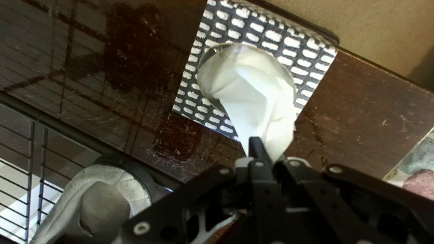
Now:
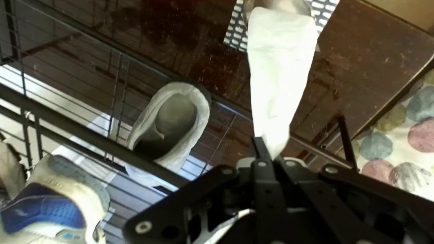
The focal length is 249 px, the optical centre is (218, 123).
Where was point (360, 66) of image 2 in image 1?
[351, 129]
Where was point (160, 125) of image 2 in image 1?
[86, 219]
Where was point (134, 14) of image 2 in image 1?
[74, 65]
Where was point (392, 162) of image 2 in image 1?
hidden
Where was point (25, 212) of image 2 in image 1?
out of view
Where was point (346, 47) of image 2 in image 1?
[332, 107]
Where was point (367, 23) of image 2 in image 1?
[356, 80]
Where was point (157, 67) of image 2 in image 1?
[81, 139]
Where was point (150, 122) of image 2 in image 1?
[66, 217]
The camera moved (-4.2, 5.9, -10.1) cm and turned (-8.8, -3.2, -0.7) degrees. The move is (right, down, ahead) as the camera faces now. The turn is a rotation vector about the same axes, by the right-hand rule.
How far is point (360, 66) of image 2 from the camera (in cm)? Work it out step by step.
Same point in image 1: (351, 129)
Lens distortion: small
Without the rotation = (351, 129) rotated by (8.8, 3.2, 0.7) degrees = (371, 92)
Shift in y = 92 - 66 = 26 px
Pixels from centre = 92 - 123 = -31 px
Depth = (focal length · move down - pixels from centre · move ahead) / shift = (249 · 5.9 - (-31) · (-10.1)) / 26 = (1469.1 - 313.1) / 26 = 1156 / 26 = 44.5 cm
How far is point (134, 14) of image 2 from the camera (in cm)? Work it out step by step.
Same point in image 1: (74, 65)
Lens distortion: small
Without the rotation = (74, 65) rotated by (8.8, 3.2, 0.7) degrees = (86, 24)
Shift in x = 86 - 134 = -48 px
Pixels from centre = 86 - 218 = -132 px
Depth = (focal length · move right - pixels from centre · move ahead) / shift = (249 · (-4.2) - (-132) · (-10.1)) / (-48) = (-1045.8 - 1333.2) / (-48) = -2379 / (-48) = 49.6 cm
